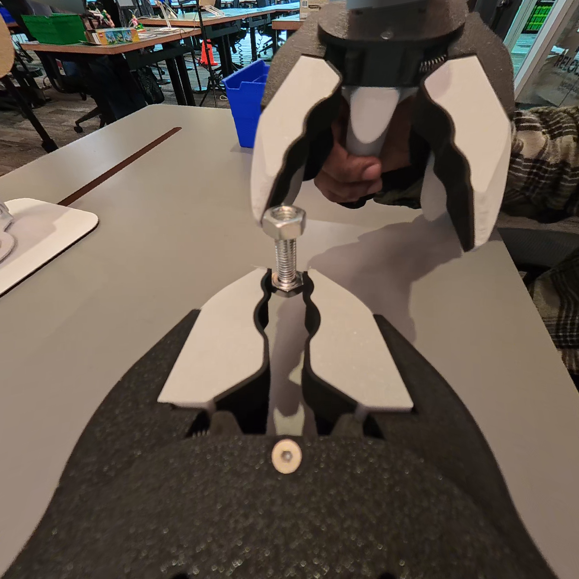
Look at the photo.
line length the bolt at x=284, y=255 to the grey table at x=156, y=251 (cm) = 23.6
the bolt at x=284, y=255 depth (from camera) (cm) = 11.1
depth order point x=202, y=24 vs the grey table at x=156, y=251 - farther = point x=202, y=24
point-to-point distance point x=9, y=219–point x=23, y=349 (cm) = 21.9
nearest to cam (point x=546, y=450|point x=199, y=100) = point x=546, y=450
